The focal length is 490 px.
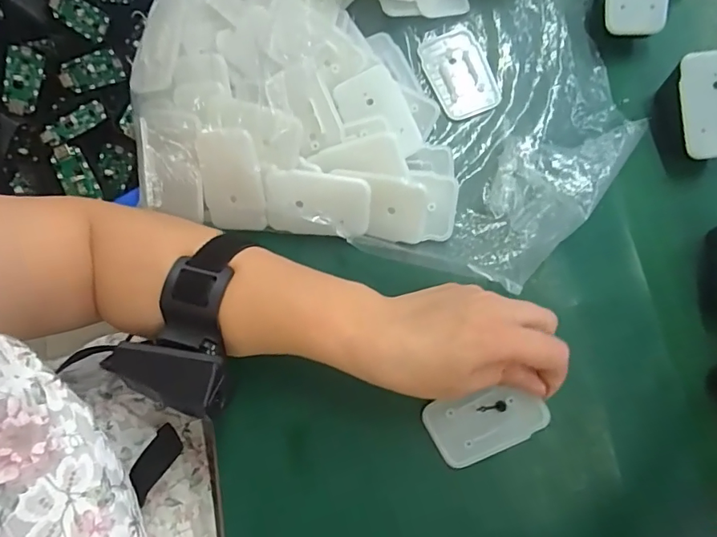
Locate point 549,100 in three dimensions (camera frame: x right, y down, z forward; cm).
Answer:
(13.5, -11.9, 34.2)

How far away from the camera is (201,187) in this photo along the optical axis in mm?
332

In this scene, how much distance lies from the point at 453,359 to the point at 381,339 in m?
0.039

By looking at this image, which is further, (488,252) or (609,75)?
(609,75)

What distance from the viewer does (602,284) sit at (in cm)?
31.4

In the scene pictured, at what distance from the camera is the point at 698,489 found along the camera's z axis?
0.966ft

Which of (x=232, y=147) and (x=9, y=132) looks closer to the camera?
(x=232, y=147)

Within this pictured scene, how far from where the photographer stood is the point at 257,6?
13.27 inches

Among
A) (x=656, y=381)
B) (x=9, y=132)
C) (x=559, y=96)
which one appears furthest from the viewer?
(x=9, y=132)

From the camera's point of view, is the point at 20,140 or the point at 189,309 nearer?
the point at 189,309

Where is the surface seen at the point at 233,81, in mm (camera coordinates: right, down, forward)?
(-88, -132, 341)

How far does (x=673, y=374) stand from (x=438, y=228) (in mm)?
175

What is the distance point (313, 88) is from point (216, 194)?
0.097 m

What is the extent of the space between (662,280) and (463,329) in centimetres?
16.1

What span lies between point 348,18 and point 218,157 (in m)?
0.142

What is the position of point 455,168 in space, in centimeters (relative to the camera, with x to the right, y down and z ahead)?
(6.8, -7.1, 34.3)

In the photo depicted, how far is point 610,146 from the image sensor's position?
0.319 metres

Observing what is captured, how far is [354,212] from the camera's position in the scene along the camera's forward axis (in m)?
0.323

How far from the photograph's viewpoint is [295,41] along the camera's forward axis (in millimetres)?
335

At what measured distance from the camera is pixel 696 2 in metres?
0.362

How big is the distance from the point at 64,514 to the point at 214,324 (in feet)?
0.358

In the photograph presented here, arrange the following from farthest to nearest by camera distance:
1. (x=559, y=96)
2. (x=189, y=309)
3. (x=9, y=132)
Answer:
(x=9, y=132) > (x=559, y=96) > (x=189, y=309)

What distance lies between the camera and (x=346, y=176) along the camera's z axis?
0.315 meters
